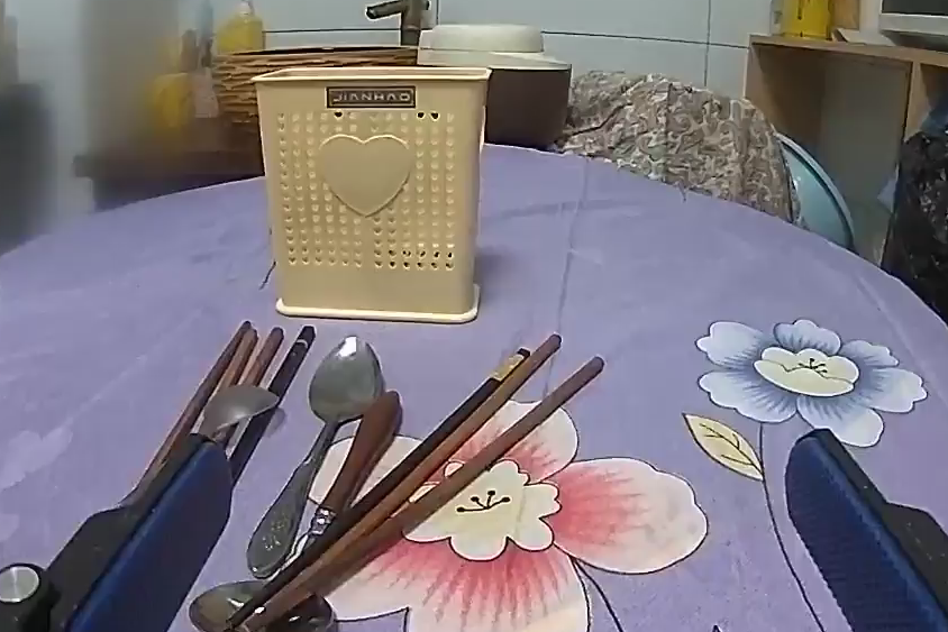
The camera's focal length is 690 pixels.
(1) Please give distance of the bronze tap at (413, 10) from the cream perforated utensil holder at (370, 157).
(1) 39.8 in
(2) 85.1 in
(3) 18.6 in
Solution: 1
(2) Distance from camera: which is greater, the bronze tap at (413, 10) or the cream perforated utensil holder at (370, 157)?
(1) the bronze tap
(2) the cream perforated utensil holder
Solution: 1
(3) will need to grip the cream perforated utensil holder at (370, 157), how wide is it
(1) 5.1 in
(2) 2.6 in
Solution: 1
